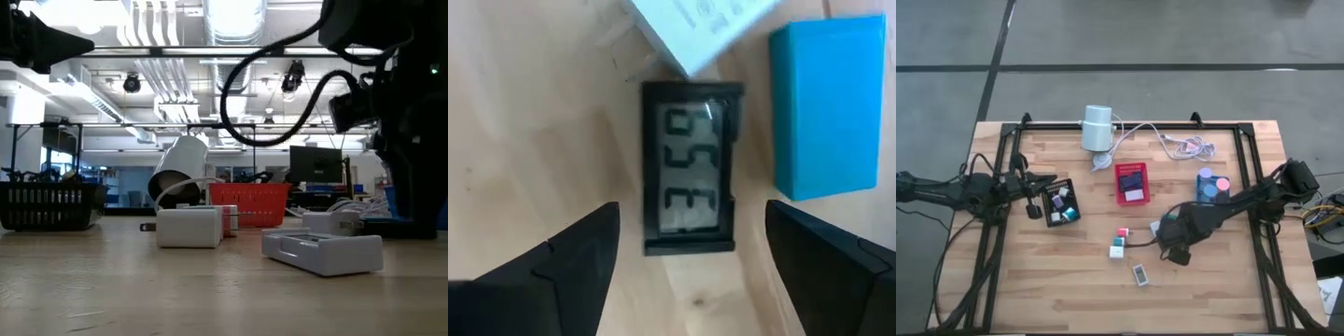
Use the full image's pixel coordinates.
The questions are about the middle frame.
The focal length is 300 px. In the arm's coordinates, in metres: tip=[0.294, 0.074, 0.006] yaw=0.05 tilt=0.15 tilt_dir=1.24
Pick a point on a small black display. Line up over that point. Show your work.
Small black display: at (688, 168)
Spot straight below the gripper: (697, 210)
Error right in the image ≈ -0.003 m
Error up in the image ≈ 0.017 m
Image right, in the arm's axes = (cos(yaw), sin(yaw)) = (cos(0.05), sin(0.05)) = (0.999, 0.050)
Image up, in the arm's axes = (-sin(yaw), cos(yaw)) = (-0.050, 0.999)
Move = error right × image right + error up × image up = -0.003 × (0.999, 0.050) + 0.017 × (-0.050, 0.999) = (-0.004, 0.017) m
Goal = tip + move = (0.294, 0.074) + (-0.004, 0.017) = (0.290, 0.091) m
Distance to move = √((-0.004)² + 0.017²) = 0.017 m
Already lined up (within 0.02 m)? 0.017 < 0.02, so yes
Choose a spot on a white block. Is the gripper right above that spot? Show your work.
White block: at (696, 27)
Spot straight below the gripper: (697, 210)
Error right in the image ≈ -0.004 m
Error up in the image ≈ 0.062 m
Image right, in the arm's axes = (cos(yaw), sin(yaw)) = (cos(0.05), sin(0.05)) = (0.999, 0.050)
Image up, in the arm's axes = (-sin(yaw), cos(yaw)) = (-0.050, 0.999)
Move = error right × image right + error up × image up = -0.004 × (0.999, 0.050) + 0.062 × (-0.050, 0.999) = (-0.007, 0.062) m
Goal = tip + move = (0.294, 0.074) + (-0.007, 0.062) = (0.287, 0.136) m
Distance to move = √((-0.007)² + 0.062²) = 0.062 m
Lined up (within 0.02 m)? 0.062 ≥ 0.02, so no
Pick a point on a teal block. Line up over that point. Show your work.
Teal block: at (826, 106)
Spot straight below the gripper: (697, 210)
Error right in the image ≈ 0.044 m
Error up in the image ≈ 0.040 m
Image right, in the arm's axes = (cos(yaw), sin(yaw)) = (cos(0.05), sin(0.05)) = (0.999, 0.050)
Image up, in the arm's axes = (-sin(yaw), cos(yaw)) = (-0.050, 0.999)
Move = error right × image right + error up × image up = 0.044 × (0.999, 0.050) + 0.040 × (-0.050, 0.999) = (0.042, 0.042) m
Goal = tip + move = (0.294, 0.074) + (0.042, 0.042) = (0.336, 0.116) m
Distance to move = √(0.042² + 0.042²) = 0.059 m
Already lined up (within 0.02 m)? 0.059 ≥ 0.02, so no
